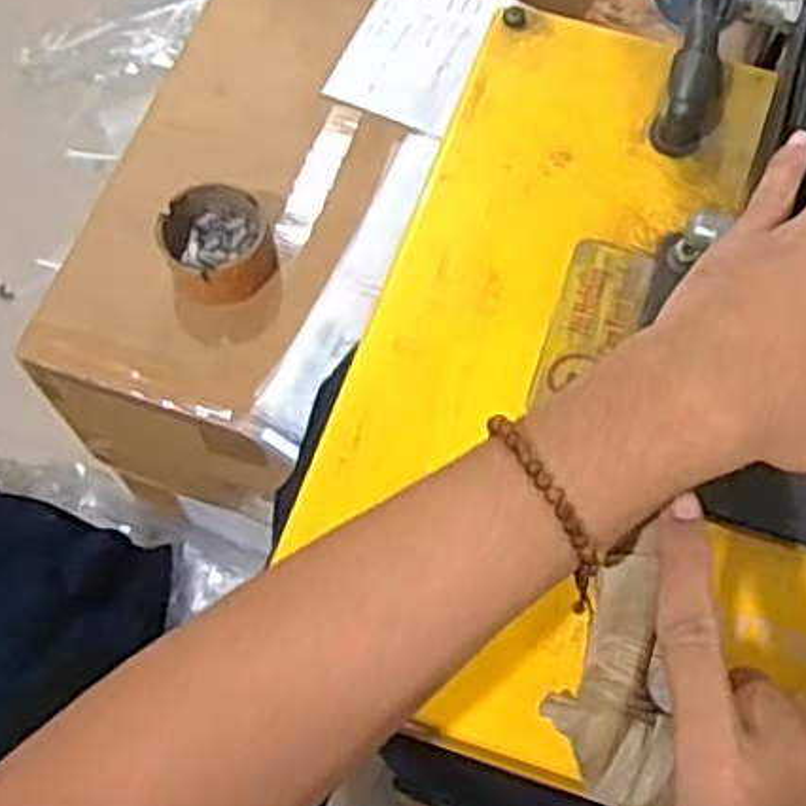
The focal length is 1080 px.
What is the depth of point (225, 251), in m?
0.81
